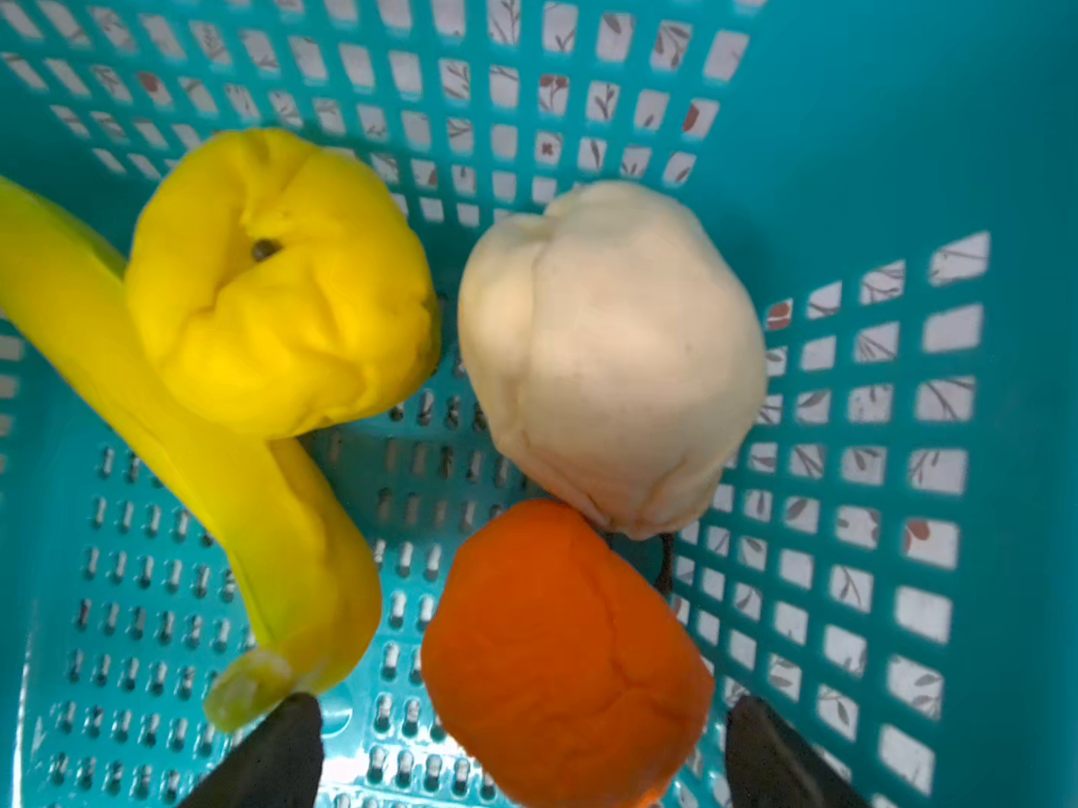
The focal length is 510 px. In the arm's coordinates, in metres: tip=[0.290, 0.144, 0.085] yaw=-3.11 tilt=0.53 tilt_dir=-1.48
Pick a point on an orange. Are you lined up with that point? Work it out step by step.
Orange: at (568, 682)
Going straight down, the gripper lands at: (520, 717)
Error right in the picture ≈ 0.008 m
Error up in the picture ≈ 0.006 m
Picture right, in the arm's axes = (cos(yaw), sin(yaw)) = (cos(-3.11), sin(-3.11)) = (-1.000, -0.032)
Picture up, in the arm's axes = (-sin(yaw), cos(yaw)) = (0.032, -1.000)
Move = error right · picture right + error up · picture up = 0.008 · (-1.000, -0.032) + 0.006 · (0.032, -1.000) = (-0.008, -0.006) m
Goal = tip + move = (0.290, 0.144) + (-0.008, -0.006) = (0.282, 0.138) m
Length of the move = √((-0.008)² + (-0.006)²) = 0.010 m
Lined up (within 0.02 m)? 0.010 < 0.02, so yes
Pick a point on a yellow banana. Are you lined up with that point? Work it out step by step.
Yellow banana: at (253, 488)
Going straight down, the gripper lands at: (520, 717)
Error right in the picture ≈ -0.070 m
Error up in the picture ≈ 0.039 m
Picture right, in the arm's axes = (cos(yaw), sin(yaw)) = (cos(-3.11), sin(-3.11)) = (-1.000, -0.032)
Picture up, in the arm's axes = (-sin(yaw), cos(yaw)) = (0.032, -1.000)
Move = error right · picture right + error up · picture up = -0.070 · (-1.000, -0.032) + 0.039 · (0.032, -1.000) = (0.071, -0.037) m
Goal = tip + move = (0.290, 0.144) + (0.071, -0.037) = (0.361, 0.107) m
Length of the move = √(0.071² + (-0.037)²) = 0.080 m
Lined up (within 0.02 m)? 0.080 ≥ 0.02, so no
